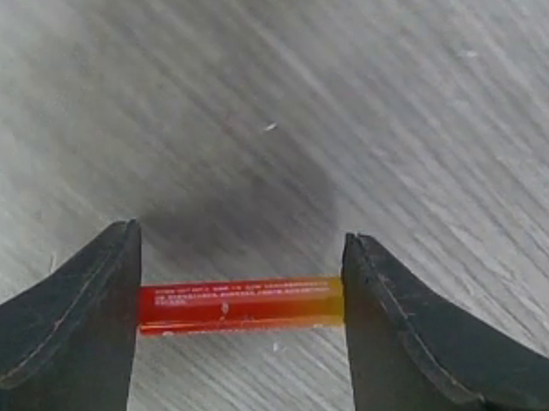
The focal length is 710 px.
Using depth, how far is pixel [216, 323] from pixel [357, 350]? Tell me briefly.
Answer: Straight-line distance, pixel [216, 323] to pixel [357, 350]: 3.2 cm.
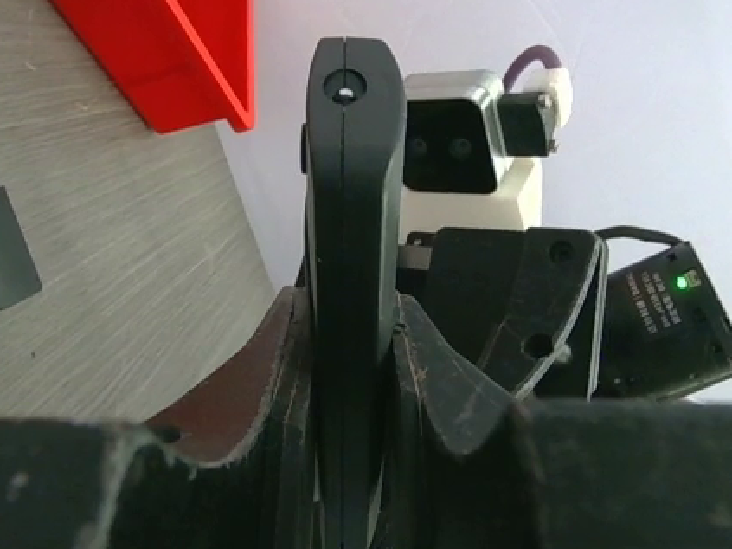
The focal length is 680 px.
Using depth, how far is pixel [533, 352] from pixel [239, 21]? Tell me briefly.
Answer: Straight-line distance, pixel [533, 352] to pixel [239, 21]: 48.8 cm.
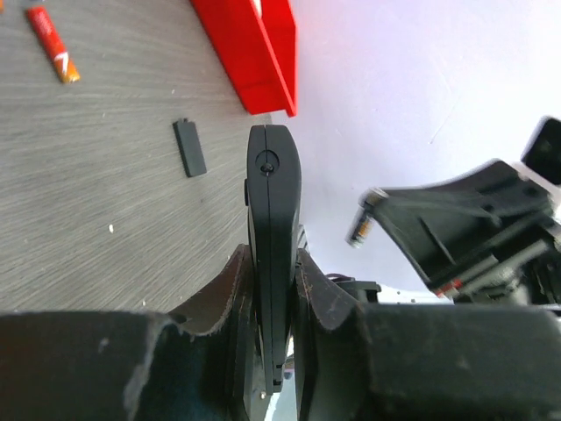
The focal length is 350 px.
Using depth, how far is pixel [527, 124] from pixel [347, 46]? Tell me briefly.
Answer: Straight-line distance, pixel [527, 124] to pixel [347, 46]: 38.0 cm.
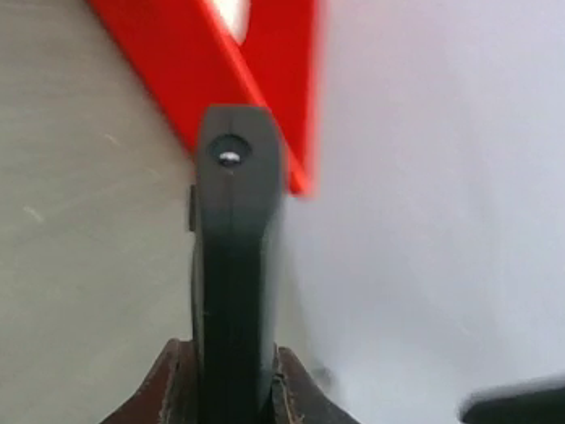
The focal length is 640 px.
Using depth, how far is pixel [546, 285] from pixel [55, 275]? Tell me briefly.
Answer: Straight-line distance, pixel [546, 285] to pixel [55, 275]: 53.8 cm.
